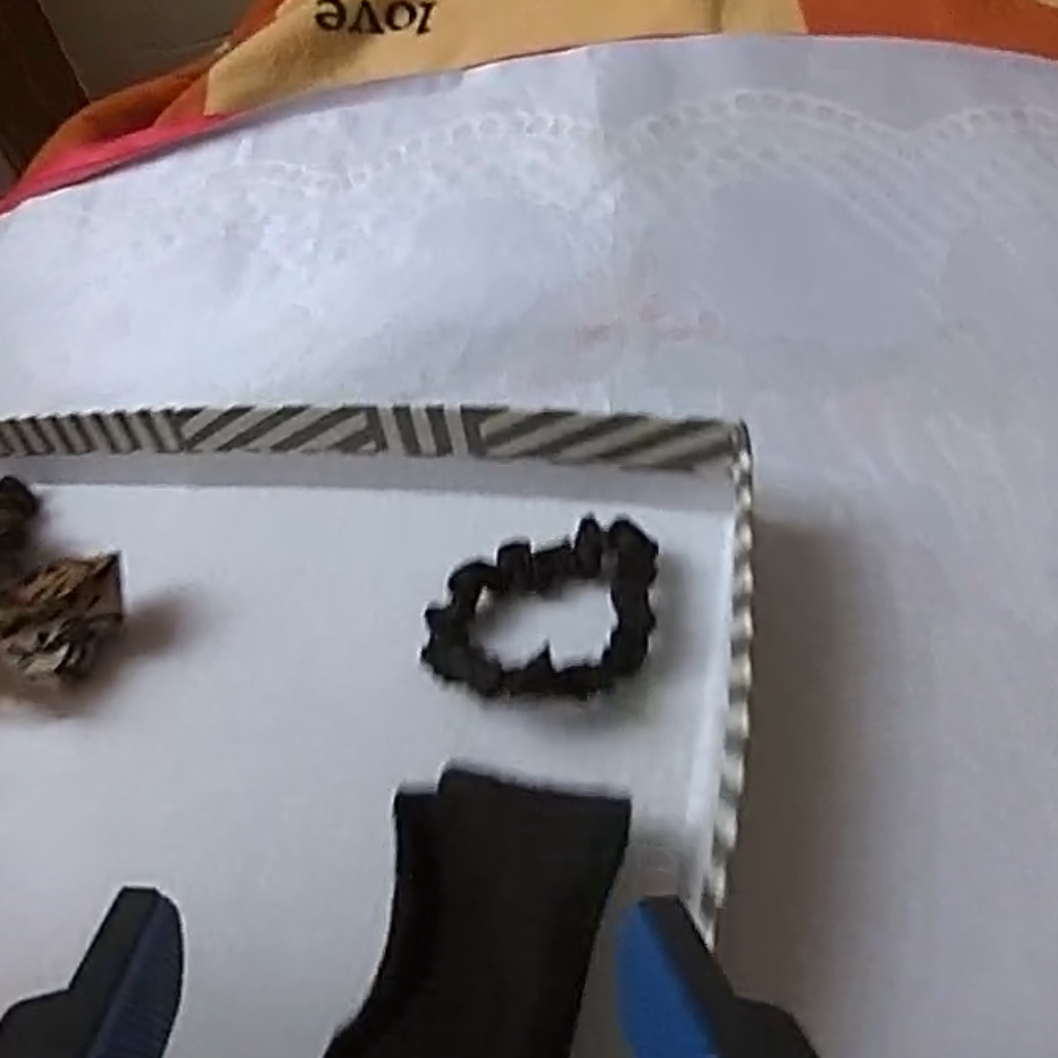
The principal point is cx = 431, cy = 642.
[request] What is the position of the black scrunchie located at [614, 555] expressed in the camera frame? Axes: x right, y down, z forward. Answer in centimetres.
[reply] (6.2, -2.9, 26.4)
